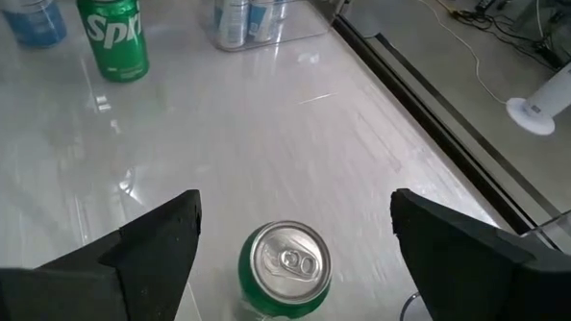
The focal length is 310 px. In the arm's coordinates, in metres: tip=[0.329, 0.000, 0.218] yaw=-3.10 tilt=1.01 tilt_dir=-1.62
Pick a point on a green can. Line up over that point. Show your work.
Green can: at (285, 269)
Where the gripper would land: (261, 281)
Gap right in the image ≈ 0.015 m
Gap up in the image ≈ 0.008 m
Image right, in the arm's axes = (cos(yaw), sin(yaw)) = (cos(-3.10), sin(-3.10)) = (-0.999, -0.042)
Image up, in the arm's axes = (-sin(yaw), cos(yaw)) = (0.042, -0.999)
Move = gap right × image right + gap up × image up = 0.015 × (-0.999, -0.042) + 0.008 × (0.042, -0.999) = (-0.015, -0.009) m
Target = tip + move = (0.329, 0.000) + (-0.015, -0.009) = (0.314, -0.009) m
Length of the move = √((-0.015)² + (-0.009)²) = 0.017 m
Lined up before the move (within 0.02 m)? 0.017 < 0.02, so yes
